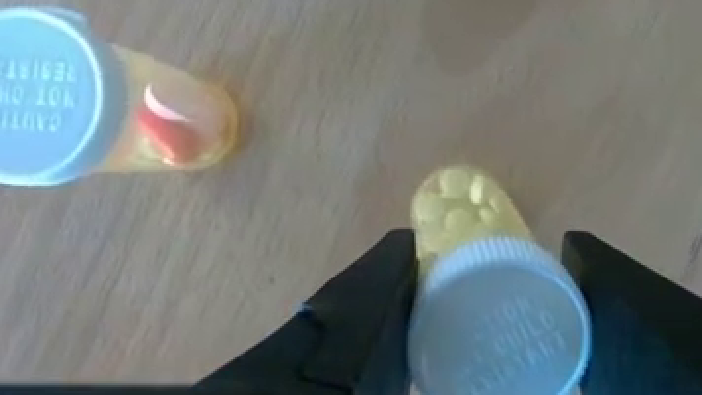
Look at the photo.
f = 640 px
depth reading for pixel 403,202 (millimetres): 149
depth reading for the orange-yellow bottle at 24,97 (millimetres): 98
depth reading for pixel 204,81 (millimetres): 150
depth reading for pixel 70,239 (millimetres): 165
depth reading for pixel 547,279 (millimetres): 83
